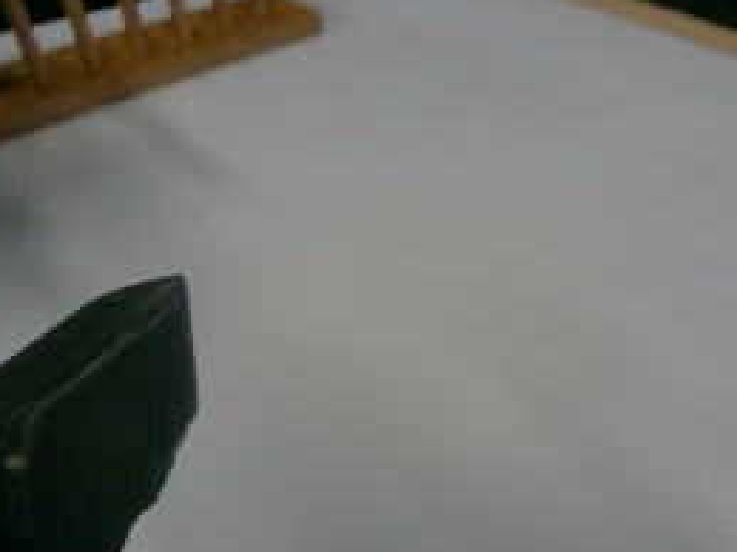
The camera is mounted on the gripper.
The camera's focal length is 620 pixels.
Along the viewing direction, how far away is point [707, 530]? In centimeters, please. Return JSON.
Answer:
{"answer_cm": 18.7}
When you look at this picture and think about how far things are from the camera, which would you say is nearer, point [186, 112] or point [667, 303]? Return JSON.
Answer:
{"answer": "point [667, 303]"}
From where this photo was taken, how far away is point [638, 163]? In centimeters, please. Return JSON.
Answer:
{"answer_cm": 33.4}
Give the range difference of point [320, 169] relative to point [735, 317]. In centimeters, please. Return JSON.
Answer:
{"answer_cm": 9.3}
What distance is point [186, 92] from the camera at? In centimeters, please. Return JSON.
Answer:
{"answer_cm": 41.1}
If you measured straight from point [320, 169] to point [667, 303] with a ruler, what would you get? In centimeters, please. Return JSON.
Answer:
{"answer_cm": 19.1}
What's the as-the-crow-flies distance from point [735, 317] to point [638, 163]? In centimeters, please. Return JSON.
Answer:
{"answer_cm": 11.7}
